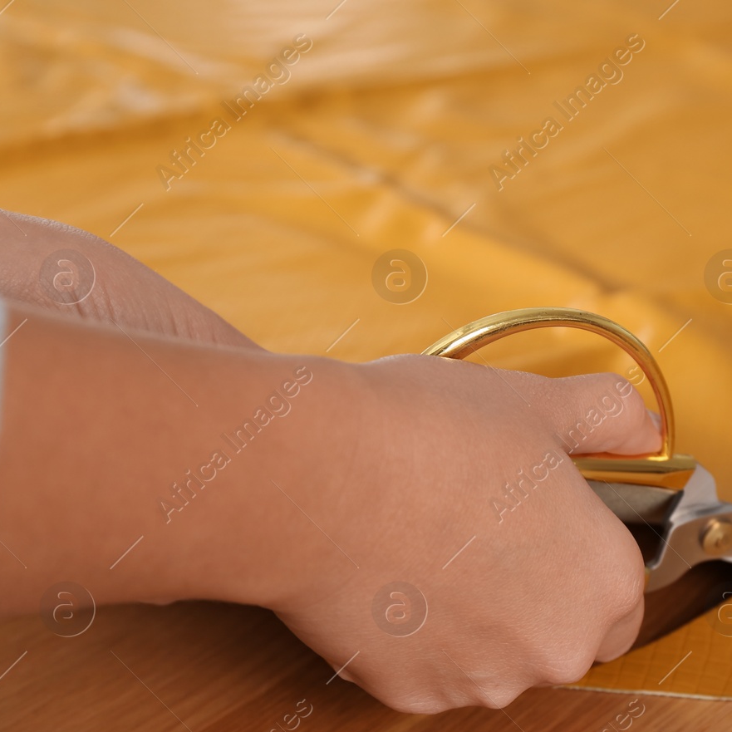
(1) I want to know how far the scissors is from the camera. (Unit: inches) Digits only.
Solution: 14.6
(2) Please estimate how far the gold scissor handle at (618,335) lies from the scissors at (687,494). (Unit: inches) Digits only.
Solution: 1.8
